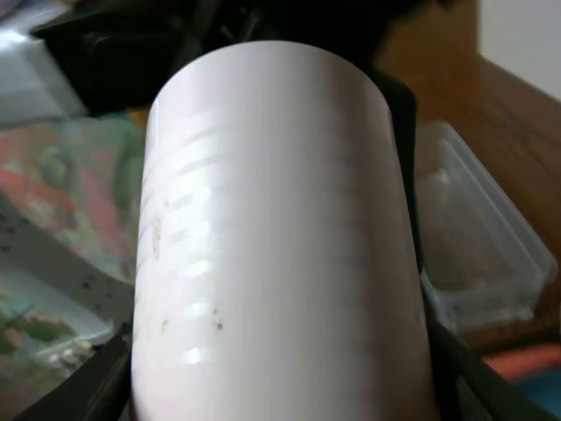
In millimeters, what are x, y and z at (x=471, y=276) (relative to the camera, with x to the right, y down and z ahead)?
(259, 89, 506)

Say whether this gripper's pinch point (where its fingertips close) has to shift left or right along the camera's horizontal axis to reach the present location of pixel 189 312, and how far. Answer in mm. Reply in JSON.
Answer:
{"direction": "left", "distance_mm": 18}

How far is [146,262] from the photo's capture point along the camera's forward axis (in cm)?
8.2

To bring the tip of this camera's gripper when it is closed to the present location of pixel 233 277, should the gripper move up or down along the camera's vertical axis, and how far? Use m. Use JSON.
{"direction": "up", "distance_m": 0.023}

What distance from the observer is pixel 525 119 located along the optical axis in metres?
0.69

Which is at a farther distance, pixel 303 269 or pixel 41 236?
pixel 41 236

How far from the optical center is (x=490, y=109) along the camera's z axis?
0.75m

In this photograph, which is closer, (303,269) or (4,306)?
(303,269)

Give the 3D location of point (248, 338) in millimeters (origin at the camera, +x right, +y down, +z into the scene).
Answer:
(-5, 21, 63)

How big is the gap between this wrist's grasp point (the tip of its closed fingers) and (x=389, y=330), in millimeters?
34

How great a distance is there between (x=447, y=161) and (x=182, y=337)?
25.77 inches

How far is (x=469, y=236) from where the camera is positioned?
1.811 feet

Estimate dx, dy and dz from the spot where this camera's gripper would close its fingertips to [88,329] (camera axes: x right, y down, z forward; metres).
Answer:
(-0.214, 0.097, 0.327)

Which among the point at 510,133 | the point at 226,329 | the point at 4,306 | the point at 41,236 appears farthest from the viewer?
the point at 4,306

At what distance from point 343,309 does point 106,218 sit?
1.13 m

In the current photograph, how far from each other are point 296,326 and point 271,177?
28 mm

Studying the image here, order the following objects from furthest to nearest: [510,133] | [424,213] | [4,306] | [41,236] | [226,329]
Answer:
[4,306] → [510,133] → [424,213] → [41,236] → [226,329]

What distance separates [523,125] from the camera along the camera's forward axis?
26.77 inches

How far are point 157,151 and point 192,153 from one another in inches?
0.57

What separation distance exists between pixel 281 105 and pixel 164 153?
28 millimetres

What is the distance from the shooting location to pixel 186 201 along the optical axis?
75mm

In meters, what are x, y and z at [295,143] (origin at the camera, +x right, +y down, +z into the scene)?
(0.003, -0.013, 0.075)

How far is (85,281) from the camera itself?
425 millimetres

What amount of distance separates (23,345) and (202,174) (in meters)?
1.68

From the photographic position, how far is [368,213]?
0.08 metres

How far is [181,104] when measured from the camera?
0.08 metres
